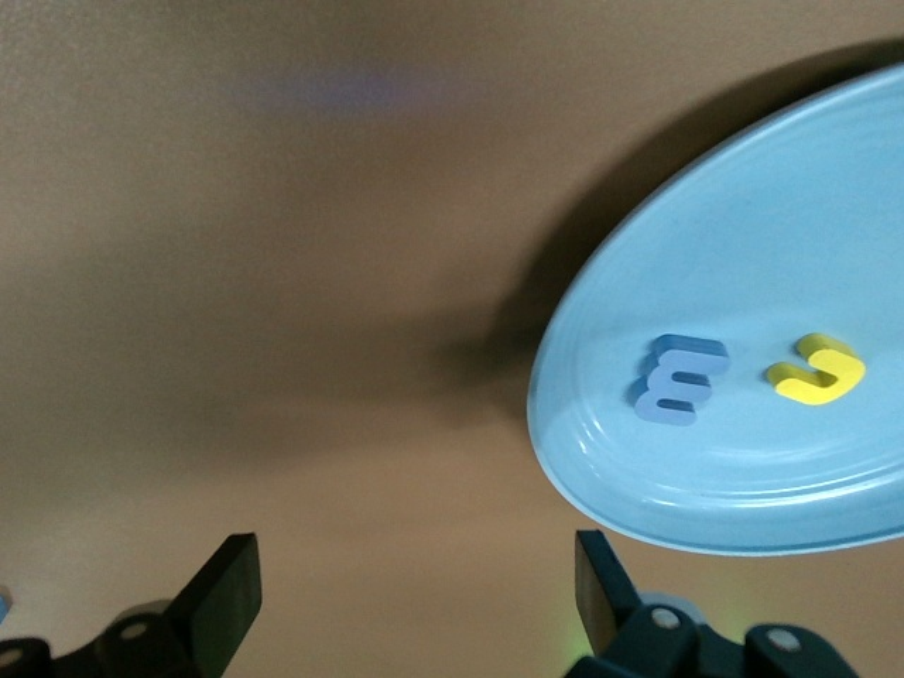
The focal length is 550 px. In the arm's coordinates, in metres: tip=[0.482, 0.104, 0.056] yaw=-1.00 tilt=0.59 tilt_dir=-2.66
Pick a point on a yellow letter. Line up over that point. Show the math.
Yellow letter: at (818, 369)
Spot straight below the gripper: (433, 395)
Offset right in the image ≈ 0.134 m
Offset up in the image ≈ 0.022 m
Image right, in the arm's axes = (cos(yaw), sin(yaw)) = (cos(-1.00), sin(-1.00)) = (0.540, -0.841)
Image up, in the arm's axes = (-sin(yaw), cos(yaw)) = (0.841, 0.540)
Move = offset right × image right + offset up × image up = 0.134 × (0.540, -0.841) + 0.022 × (0.841, 0.540) = (0.091, -0.101) m
Goal = tip + move = (0.482, 0.104) + (0.091, -0.101) = (0.573, 0.003) m
Length of the move = √(0.091² + (-0.101)²) = 0.136 m
Lined up already (within 0.02 m)? 0.136 ≥ 0.02, so no
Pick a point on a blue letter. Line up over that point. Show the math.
Blue letter: at (680, 379)
Spot straight below the gripper: (433, 395)
Offset right in the image ≈ 0.087 m
Offset up in the image ≈ 0.020 m
Image right, in the arm's axes = (cos(yaw), sin(yaw)) = (cos(-1.00), sin(-1.00)) = (0.540, -0.841)
Image up, in the arm's axes = (-sin(yaw), cos(yaw)) = (0.841, 0.540)
Move = offset right × image right + offset up × image up = 0.087 × (0.540, -0.841) + 0.020 × (0.841, 0.540) = (0.064, -0.062) m
Goal = tip + move = (0.482, 0.104) + (0.064, -0.062) = (0.546, 0.042) m
Length of the move = √(0.064² + (-0.062)²) = 0.089 m
Lined up already (within 0.02 m)? 0.089 ≥ 0.02, so no
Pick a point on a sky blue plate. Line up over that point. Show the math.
Sky blue plate: at (848, 213)
Spot straight below the gripper: (433, 395)
Offset right in the image ≈ 0.119 m
Offset up in the image ≈ 0.080 m
Image right, in the arm's axes = (cos(yaw), sin(yaw)) = (cos(-1.00), sin(-1.00)) = (0.540, -0.841)
Image up, in the arm's axes = (-sin(yaw), cos(yaw)) = (0.841, 0.540)
Move = offset right × image right + offset up × image up = 0.119 × (0.540, -0.841) + 0.080 × (0.841, 0.540) = (0.132, -0.057) m
Goal = tip + move = (0.482, 0.104) + (0.132, -0.057) = (0.614, 0.047) m
Length of the move = √(0.132² + (-0.057)²) = 0.144 m
Lined up already (within 0.02 m)? 0.144 ≥ 0.02, so no
